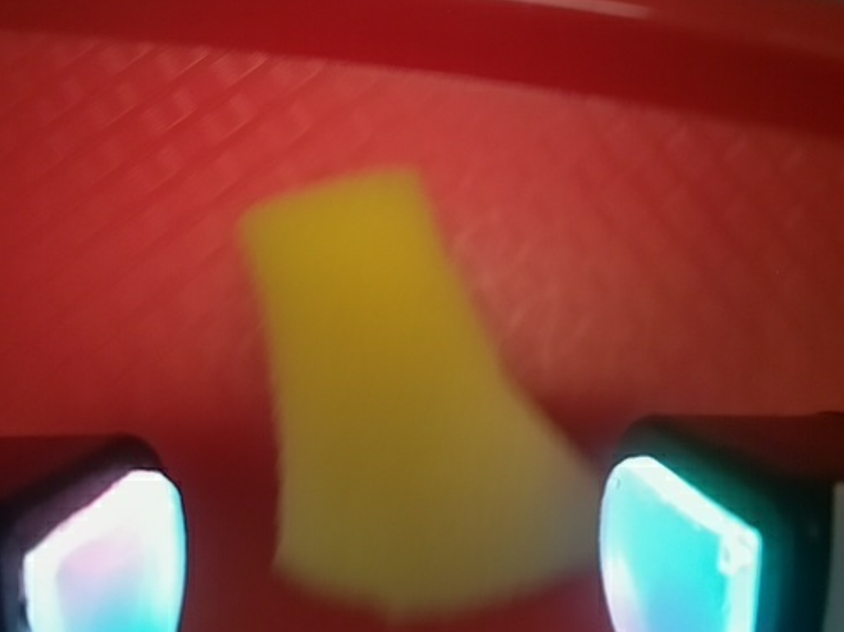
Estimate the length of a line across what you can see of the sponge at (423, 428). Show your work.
Real size: about 9.4 cm
Opposite edges: (395, 172), (443, 611)
Size in pixels = sqrt((443 - 395)^2 + (611 - 172)^2) = 442 px
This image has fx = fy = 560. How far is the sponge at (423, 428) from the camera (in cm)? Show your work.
Depth = focal length * real size / size in pixels = 560 * 9.4 / 442 = 11.9 cm
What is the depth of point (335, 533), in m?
0.115
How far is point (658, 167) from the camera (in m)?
0.124
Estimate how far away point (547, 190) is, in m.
0.123
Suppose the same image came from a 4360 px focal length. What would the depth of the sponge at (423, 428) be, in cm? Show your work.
Depth = focal length * real size / size in pixels = 4360 * 9.4 / 442 = 92.7 cm
